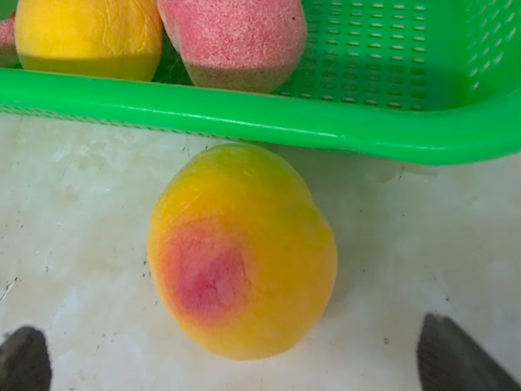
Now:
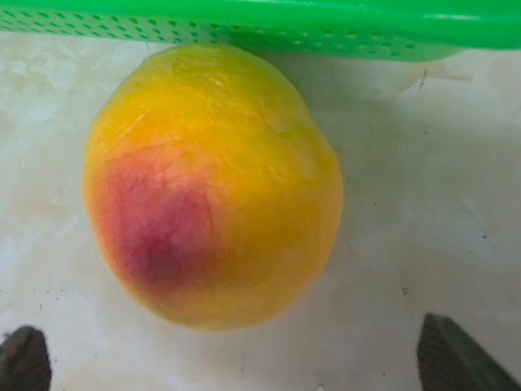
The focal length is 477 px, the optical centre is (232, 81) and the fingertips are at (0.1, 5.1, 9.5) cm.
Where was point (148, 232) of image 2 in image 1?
[199, 279]
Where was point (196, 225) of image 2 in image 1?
[234, 275]
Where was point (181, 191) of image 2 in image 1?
[223, 251]
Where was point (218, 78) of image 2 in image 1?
[249, 171]
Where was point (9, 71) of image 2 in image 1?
[75, 153]
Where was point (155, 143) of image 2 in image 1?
[206, 216]
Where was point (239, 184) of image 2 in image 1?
[263, 247]
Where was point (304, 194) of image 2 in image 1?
[309, 257]
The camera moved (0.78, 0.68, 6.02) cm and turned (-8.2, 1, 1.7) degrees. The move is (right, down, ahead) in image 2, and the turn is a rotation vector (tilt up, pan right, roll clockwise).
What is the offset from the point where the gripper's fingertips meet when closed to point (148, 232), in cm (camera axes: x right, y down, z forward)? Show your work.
In image 1: (199, 279)
Lens distortion: small
Without the rotation = (199, 279) rotated by (8.2, -1, -1.7) degrees = (197, 204)
Shift in x = 197 - 148 = 49 px
Pixels from centre = 197 - 232 = -35 px
Depth = (focal length * move right - pixels from centre * move ahead) / shift = (477 * 0.78 - (-35) * 6.02) / 49 = (372.06 - (-210.7)) / 49 = 582.76 / 49 = 11.9 cm
Right of the camera ≈ -2.1 cm
Down from the camera ≈ 3.5 cm
From the fingertips = (right, down, depth) - fingertips = (-2.1, 3.5, 11.9) - (0.1, 5.1, 9.5) = (-2.2, -1.6, 2.4) cm
Between the fingers? no
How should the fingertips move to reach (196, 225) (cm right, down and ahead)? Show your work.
In image 1: (234, 275)
Lens distortion: small
Without the rotation = (234, 275) rotated by (8.2, -1, -1.7) degrees = (230, 199)
Shift in x = 230 - 196 = 34 px
Pixels from centre = 230 - 232 = -2 px
Depth = (focal length * move right - pixels from centre * move ahead) / shift = (477 * 0.78 - (-2) * 6.02) / 34 = (372.06 - (-12.04)) / 34 = 384.1 / 34 = 11.3 cm
Right of the camera ≈ -0.8 cm
Down from the camera ≈ 3.2 cm
From the fingertips = (right, down, depth) - fingertips = (-0.8, 3.2, 11.3) - (0.1, 5.1, 9.5) = (-0.9, -1.9, 1.8) cm
Between the fingers? no
